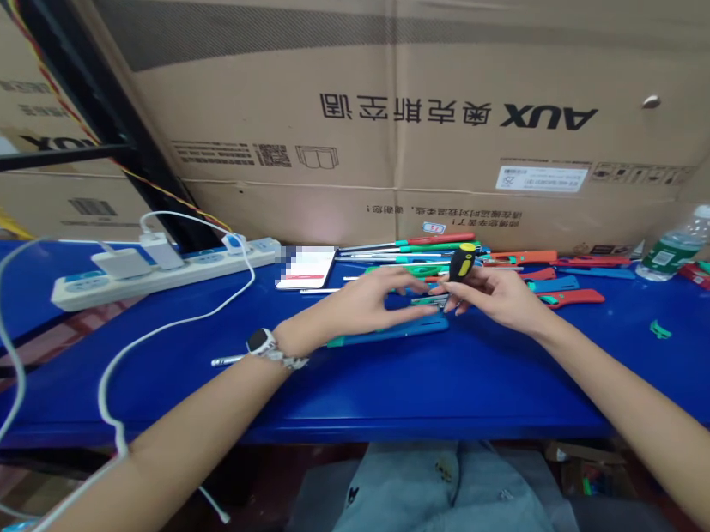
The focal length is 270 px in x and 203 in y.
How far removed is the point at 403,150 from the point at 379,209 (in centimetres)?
13.6

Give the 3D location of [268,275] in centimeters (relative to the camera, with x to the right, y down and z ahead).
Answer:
(-14.8, 2.3, 56.3)

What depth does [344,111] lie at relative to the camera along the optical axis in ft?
1.32

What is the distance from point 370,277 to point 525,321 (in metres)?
0.18

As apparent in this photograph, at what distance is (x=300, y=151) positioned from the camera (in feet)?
1.52

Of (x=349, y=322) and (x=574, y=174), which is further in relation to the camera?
(x=574, y=174)

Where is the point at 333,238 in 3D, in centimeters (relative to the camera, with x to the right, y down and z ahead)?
(-3.6, -7.2, 57.6)

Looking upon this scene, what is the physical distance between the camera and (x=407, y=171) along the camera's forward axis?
0.45 m

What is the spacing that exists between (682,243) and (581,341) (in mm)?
403

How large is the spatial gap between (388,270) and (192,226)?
436 mm

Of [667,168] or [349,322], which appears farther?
[667,168]

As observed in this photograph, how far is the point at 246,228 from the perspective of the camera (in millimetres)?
607

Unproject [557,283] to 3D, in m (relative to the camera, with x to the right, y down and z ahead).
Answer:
(0.333, 0.039, 0.388)

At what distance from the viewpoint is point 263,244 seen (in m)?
0.58

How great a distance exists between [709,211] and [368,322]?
570 millimetres

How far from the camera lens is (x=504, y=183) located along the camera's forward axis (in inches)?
16.26

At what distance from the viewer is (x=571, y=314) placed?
390mm

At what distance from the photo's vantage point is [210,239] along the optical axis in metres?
0.62

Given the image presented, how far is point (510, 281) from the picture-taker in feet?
0.86

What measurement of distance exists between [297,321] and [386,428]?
28.1 centimetres
